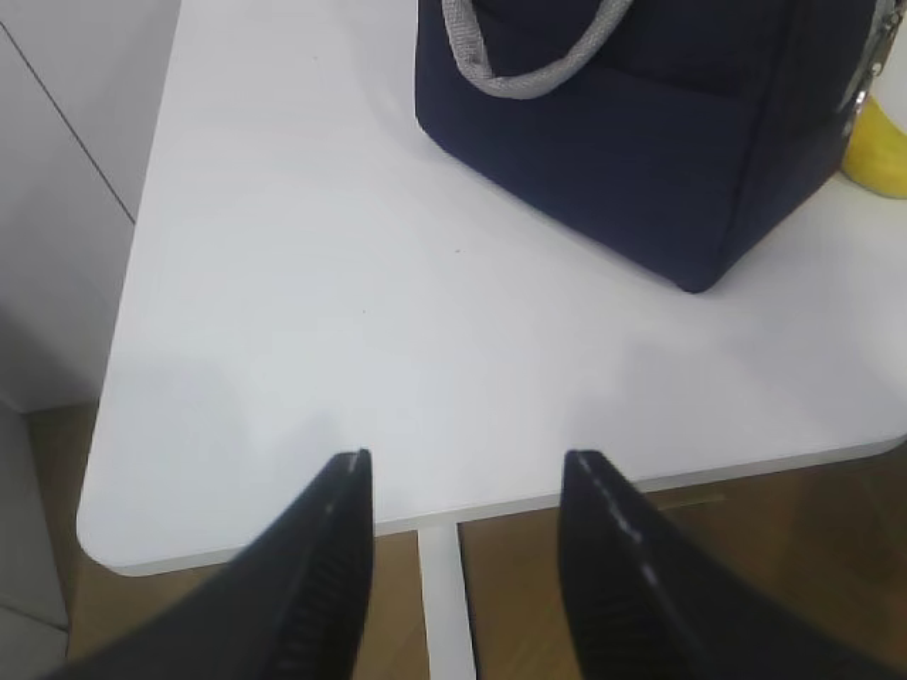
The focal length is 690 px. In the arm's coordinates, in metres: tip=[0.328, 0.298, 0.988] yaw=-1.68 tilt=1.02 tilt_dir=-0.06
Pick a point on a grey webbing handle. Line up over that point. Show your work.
Grey webbing handle: pixel (464, 31)
Where the gripper would land: (489, 671)
Error right in the image ~ -0.004 m
Error up in the image ~ 0.240 m
Image right, in the arm's axes = (cos(yaw), sin(yaw)) = (cos(-1.68), sin(-1.68)) = (-0.109, -0.994)
Image up, in the arm's axes = (-sin(yaw), cos(yaw)) = (0.994, -0.109)
Move = error right * image right + error up * image up = -0.004 * (-0.109, -0.994) + 0.240 * (0.994, -0.109) = (0.239, -0.022) m
New position = tip + move = (0.328, 0.298) + (0.239, -0.022) = (0.567, 0.276) m
Length of the move = sqrt(0.239**2 + (-0.022)**2) = 0.240 m
Lined up to begin with (within 0.02 m)? 0.240 >= 0.02, so no
